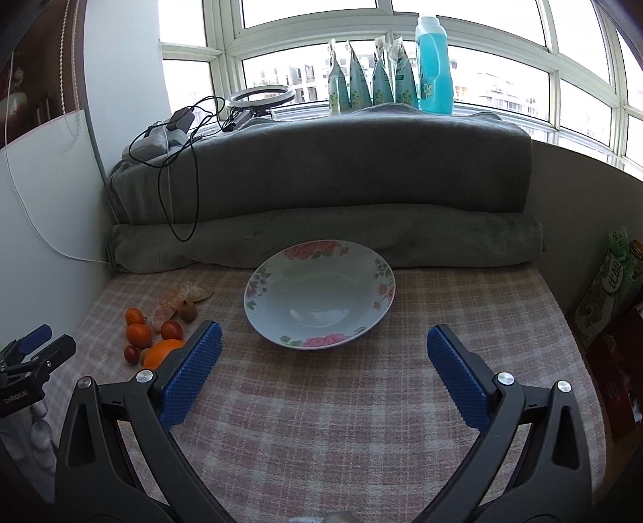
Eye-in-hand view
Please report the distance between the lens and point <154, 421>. 43 mm
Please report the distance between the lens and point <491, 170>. 279 mm
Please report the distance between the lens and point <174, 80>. 598 mm
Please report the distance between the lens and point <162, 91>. 507 mm
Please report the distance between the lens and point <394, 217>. 325 mm
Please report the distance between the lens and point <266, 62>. 846 mm
